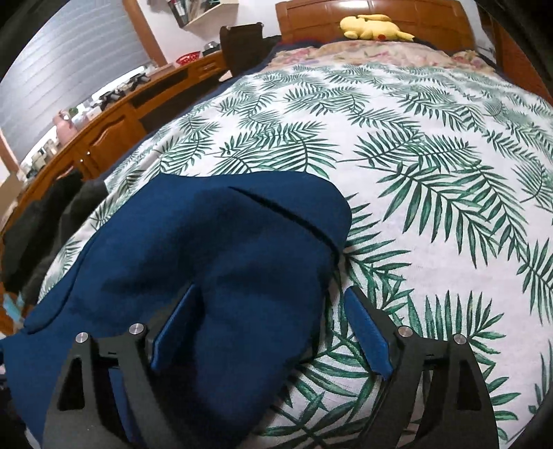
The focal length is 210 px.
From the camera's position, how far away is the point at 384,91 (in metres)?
0.298

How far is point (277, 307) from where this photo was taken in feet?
0.335

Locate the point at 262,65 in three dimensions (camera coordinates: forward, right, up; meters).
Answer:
(0.964, -0.049, 0.947)

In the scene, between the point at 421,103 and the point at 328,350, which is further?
the point at 421,103

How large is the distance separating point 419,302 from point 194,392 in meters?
0.131

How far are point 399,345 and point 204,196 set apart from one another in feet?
0.400

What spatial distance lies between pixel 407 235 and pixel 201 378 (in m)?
0.153

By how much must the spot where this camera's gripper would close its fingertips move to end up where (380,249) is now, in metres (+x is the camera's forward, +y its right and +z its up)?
(0.001, 0.073, 0.023)

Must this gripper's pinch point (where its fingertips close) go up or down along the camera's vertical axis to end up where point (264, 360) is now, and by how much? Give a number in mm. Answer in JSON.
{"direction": "down", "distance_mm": 26}

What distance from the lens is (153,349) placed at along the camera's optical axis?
0.060 meters

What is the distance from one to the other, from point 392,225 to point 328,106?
0.257m

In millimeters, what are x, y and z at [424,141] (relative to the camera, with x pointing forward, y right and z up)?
(180, 174, 100)

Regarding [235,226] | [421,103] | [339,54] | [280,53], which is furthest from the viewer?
[280,53]

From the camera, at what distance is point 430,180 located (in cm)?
14.6

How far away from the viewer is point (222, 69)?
1319 millimetres

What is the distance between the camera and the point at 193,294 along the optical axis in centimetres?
10.1

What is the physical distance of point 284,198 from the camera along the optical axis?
4.72 inches

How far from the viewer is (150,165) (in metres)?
0.384

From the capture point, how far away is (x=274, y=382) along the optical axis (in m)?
0.083

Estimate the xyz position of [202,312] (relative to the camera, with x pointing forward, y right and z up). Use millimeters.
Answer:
(103, -36, -44)

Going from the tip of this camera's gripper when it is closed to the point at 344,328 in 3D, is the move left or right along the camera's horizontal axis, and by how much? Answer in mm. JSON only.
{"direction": "right", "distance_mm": 41}

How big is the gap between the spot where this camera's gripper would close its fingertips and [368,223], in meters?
0.083

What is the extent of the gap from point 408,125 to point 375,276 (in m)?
0.212

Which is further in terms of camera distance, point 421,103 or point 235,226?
point 421,103

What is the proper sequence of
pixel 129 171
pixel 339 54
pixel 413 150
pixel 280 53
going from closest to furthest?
pixel 413 150 → pixel 129 171 → pixel 339 54 → pixel 280 53

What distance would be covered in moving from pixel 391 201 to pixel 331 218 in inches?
2.75
